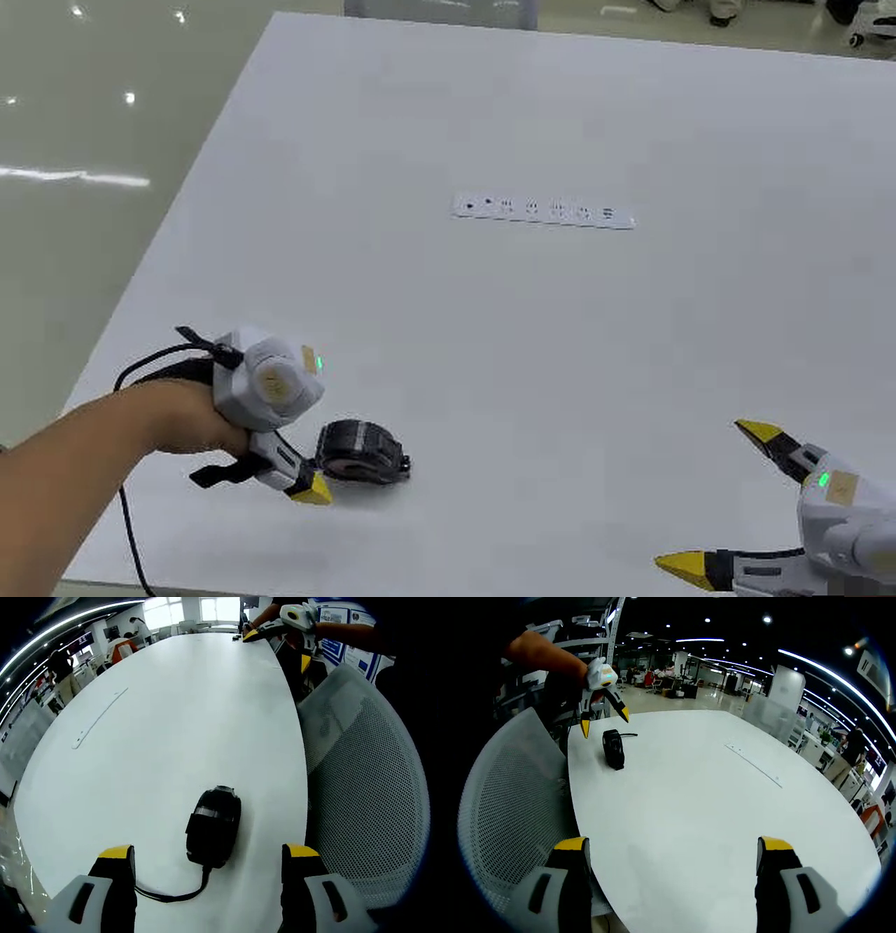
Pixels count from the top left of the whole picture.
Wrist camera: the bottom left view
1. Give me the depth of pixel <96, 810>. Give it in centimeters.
Around 20.8 cm.
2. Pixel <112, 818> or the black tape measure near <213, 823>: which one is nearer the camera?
The black tape measure near <213, 823> is in front.
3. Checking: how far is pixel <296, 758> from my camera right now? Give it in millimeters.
About 249 mm.
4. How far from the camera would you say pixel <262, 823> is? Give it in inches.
7.8 in from the camera.
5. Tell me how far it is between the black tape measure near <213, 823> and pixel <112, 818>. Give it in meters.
~0.196 m
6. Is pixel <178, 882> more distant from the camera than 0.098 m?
yep
